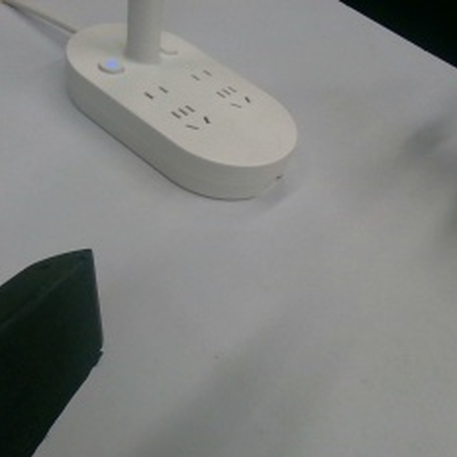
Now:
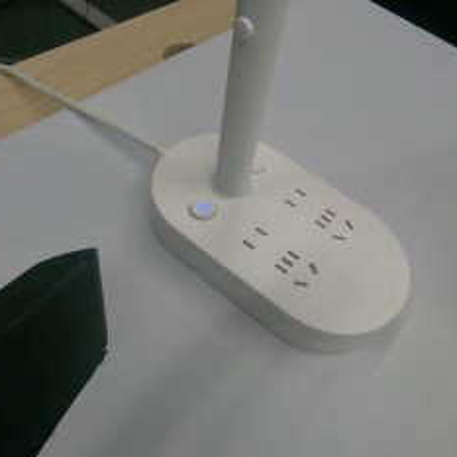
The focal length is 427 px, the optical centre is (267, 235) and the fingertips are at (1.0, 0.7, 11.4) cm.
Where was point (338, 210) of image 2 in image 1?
[239, 89]
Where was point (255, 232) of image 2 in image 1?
[157, 89]
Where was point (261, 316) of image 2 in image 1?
[153, 157]
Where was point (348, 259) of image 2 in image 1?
[241, 119]
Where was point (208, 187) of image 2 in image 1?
[120, 55]
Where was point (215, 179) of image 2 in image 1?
[126, 48]
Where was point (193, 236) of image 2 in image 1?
[98, 82]
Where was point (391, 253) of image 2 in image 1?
[282, 123]
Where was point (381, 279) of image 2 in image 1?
[269, 136]
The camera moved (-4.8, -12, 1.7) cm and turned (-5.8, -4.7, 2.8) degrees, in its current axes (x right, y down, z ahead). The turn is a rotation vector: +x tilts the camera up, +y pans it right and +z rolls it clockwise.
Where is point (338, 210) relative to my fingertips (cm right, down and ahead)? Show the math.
Match in image 1: (239, 89)
Lens distortion: small
Without the rotation = (239, 89) rotated by (5.8, 4.7, -2.8) degrees = (265, 40)
Disparity in y = 40 - 210 = -170 px
Pixels from centre = 40 - 235 = -195 px
Depth = (focal length * move down - pixels from centre * move ahead) / disparity = (427 * (-12) - (-195) * 1.7) / (-170) = (-5124 - (-331.5)) / (-170) = -4792.5 / (-170) = 28.2 cm
Right of the camera = (x - centre x) * depth / focal length = (338 - 267) * 28.2 / 427 = 4.7 cm
Down from the camera = (y - centre y) * depth / focal length = (210 - 235) * 28.2 / 427 = -1.7 cm
Offset = (right, down, depth) - fingertips = (4.7, -1.7, 28.2) - (1.0, 0.7, 11.4) = (3.7, -2.4, 16.8) cm
Between the fingers? no
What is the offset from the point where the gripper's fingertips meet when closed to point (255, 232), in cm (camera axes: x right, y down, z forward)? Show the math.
Match in image 1: (157, 89)
Lens distortion: small
Without the rotation = (157, 89) rotated by (5.8, 4.7, -2.8) degrees = (182, 47)
Disparity in y = 47 - 232 = -185 px
Pixels from centre = 47 - 235 = -188 px
Depth = (focal length * move down - pixels from centre * move ahead) / disparity = (427 * (-12) - (-188) * 1.7) / (-185) = (-5124 - (-319.6)) / (-185) = -4804.4 / (-185) = 26.0 cm
Right of the camera = (x - centre x) * depth / focal length = (255 - 267) * 26.0 / 427 = -0.7 cm
Down from the camera = (y - centre y) * depth / focal length = (232 - 235) * 26.0 / 427 = -0.2 cm
Offset = (right, down, depth) - fingertips = (-0.7, -0.2, 26.0) - (1.0, 0.7, 11.4) = (-1.7, -0.9, 14.6) cm
Between the fingers? no
